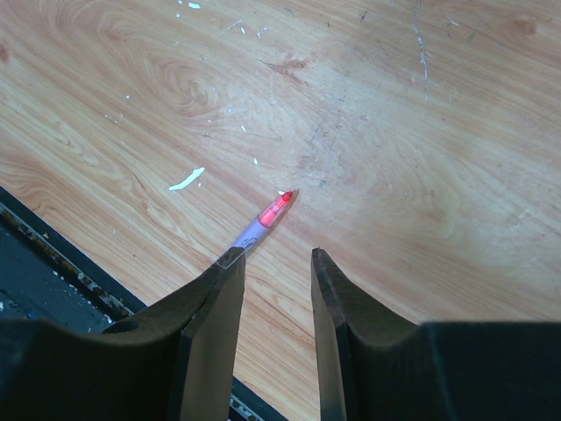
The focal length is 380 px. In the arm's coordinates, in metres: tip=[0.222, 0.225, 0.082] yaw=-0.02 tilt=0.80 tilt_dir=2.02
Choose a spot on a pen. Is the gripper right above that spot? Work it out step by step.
Pen: at (264, 223)
Spot straight below the gripper: (335, 223)
Error right in the picture ≈ -0.041 m
Error up in the picture ≈ -0.002 m
Picture right, in the arm's axes = (cos(yaw), sin(yaw)) = (cos(-0.02), sin(-0.02)) = (1.000, -0.020)
Picture up, in the arm's axes = (-sin(yaw), cos(yaw)) = (0.020, 1.000)
Move = error right × picture right + error up × picture up = -0.041 × (1.000, -0.020) + (-0.002) × (0.020, 1.000) = (-0.041, -0.001) m
Target = tip + move = (0.222, 0.225) + (-0.041, -0.001) = (0.181, 0.224) m
Distance to move = √((-0.041)² + (-0.001)²) = 0.041 m
Lined up (within 0.02 m)? 0.041 ≥ 0.02, so no
